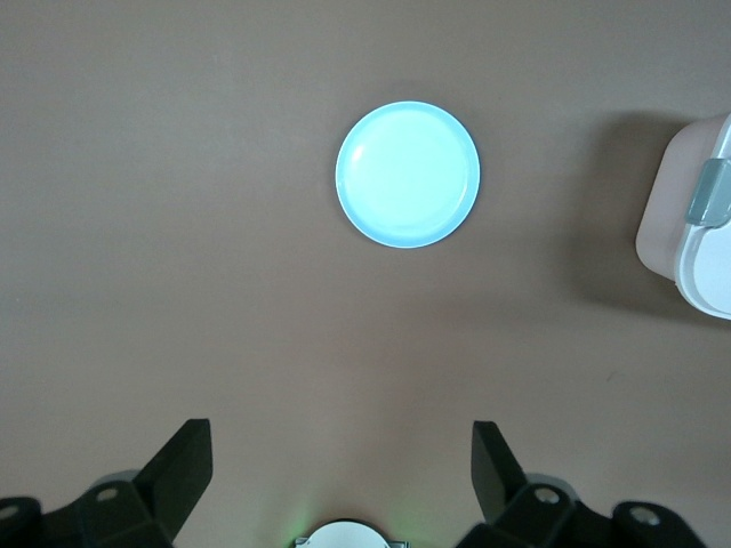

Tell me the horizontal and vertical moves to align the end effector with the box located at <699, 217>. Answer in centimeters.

You'd go 33.7 cm to the right and 9.9 cm up.

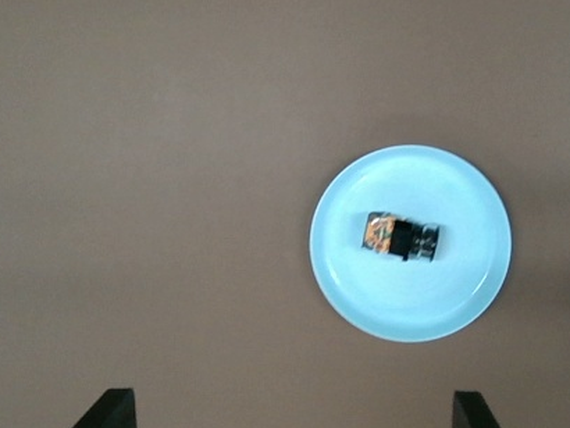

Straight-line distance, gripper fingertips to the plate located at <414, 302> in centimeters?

37.3 cm away.

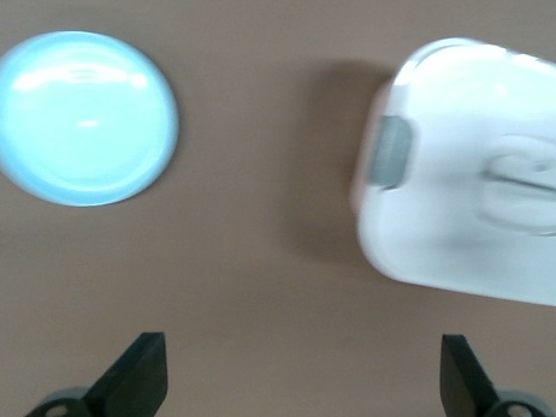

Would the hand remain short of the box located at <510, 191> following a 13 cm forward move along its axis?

Yes

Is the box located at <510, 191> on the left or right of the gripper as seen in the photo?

Right, I think.

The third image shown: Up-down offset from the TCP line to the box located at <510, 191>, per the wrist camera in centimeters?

Approximately 2.7 cm up.

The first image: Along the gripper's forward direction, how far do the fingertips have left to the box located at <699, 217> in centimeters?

28.1 cm in the pointing direction.

